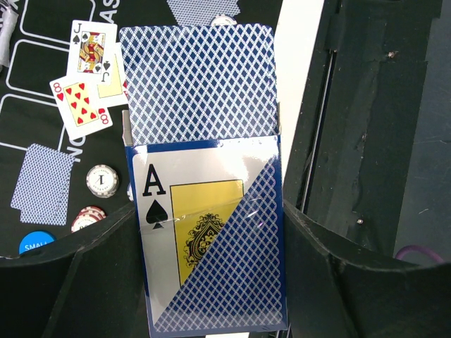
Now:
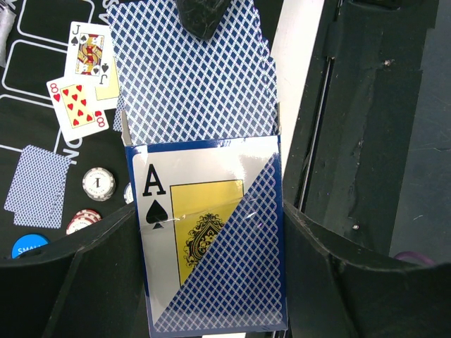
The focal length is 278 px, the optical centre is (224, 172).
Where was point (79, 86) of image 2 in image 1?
[82, 85]
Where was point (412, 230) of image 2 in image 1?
[418, 224]
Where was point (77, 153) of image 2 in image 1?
[81, 151]
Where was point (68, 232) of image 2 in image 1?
[73, 229]
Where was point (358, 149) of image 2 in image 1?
[361, 143]
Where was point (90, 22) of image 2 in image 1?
[91, 20]
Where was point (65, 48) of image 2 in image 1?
[67, 46]
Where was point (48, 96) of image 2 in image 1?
[52, 95]
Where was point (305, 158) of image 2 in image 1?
[308, 153]
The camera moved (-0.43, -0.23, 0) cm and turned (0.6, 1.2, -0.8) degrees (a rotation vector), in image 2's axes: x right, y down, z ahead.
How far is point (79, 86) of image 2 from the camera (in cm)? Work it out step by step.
Same point in image 1: (82, 85)
Lens distortion: small
With the camera's turn undone = (82, 85) rotated by (-0.6, -1.2, 0.8) degrees = (76, 85)
Shift in x = 76 − 79 = -3 px, too small to triangulate
Estimated depth ≈ 37.9 cm
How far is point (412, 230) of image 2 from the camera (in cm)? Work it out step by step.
Same point in image 1: (418, 224)
Lens distortion: small
With the camera's turn undone = (418, 224) rotated by (-0.6, -1.2, 0.8) degrees = (409, 229)
Shift in x = 409 − 412 = -3 px, too small to triangulate
Estimated depth ≈ 39.6 cm
